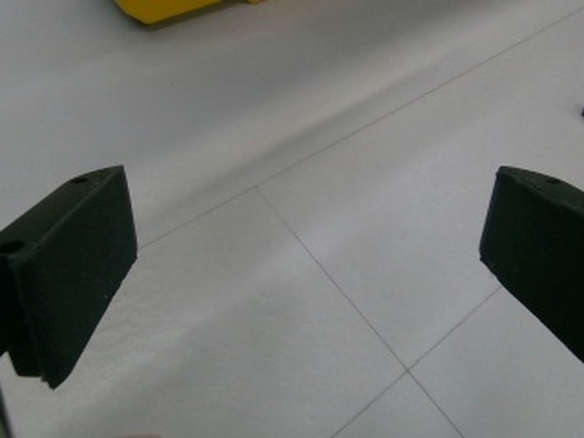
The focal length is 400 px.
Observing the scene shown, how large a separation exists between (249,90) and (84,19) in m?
0.110

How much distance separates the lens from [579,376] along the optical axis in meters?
0.141

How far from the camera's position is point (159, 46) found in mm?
216

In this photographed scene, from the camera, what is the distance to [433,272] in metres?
0.157

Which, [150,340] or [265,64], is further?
[265,64]

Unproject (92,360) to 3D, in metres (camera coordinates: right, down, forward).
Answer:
(-0.066, 0.047, 0.129)

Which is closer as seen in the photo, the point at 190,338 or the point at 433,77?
the point at 190,338

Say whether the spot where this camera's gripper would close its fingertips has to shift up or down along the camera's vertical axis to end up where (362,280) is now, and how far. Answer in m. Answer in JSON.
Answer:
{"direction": "down", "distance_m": 0.028}

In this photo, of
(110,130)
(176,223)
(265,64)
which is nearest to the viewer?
(176,223)

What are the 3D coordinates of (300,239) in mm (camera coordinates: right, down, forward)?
(3, 8, 160)

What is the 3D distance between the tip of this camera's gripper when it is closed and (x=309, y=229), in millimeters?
56

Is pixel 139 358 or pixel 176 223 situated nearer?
pixel 139 358

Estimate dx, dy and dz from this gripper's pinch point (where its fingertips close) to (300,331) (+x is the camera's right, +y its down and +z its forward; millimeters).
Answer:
(1, 44, 33)

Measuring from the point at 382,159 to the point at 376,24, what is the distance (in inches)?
4.21

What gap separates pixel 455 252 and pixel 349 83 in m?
0.105

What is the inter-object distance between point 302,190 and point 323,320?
5.7 cm

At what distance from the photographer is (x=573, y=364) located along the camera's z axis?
14.3 centimetres

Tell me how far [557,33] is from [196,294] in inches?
10.59

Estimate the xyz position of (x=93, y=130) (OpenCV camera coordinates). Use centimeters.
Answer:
(-9.2, -4.1, 18.2)

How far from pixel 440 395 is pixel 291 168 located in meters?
0.106

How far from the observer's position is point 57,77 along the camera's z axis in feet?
0.648

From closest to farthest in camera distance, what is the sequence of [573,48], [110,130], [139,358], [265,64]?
[139,358] → [110,130] → [265,64] → [573,48]

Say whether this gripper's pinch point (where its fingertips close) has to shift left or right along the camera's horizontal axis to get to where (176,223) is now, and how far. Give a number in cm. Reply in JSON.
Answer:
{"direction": "left", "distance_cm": 4.9}

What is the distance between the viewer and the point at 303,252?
0.514 feet

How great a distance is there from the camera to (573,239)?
7.2 cm

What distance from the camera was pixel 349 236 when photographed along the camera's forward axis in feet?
0.532

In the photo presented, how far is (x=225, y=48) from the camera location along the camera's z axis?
21.9 centimetres
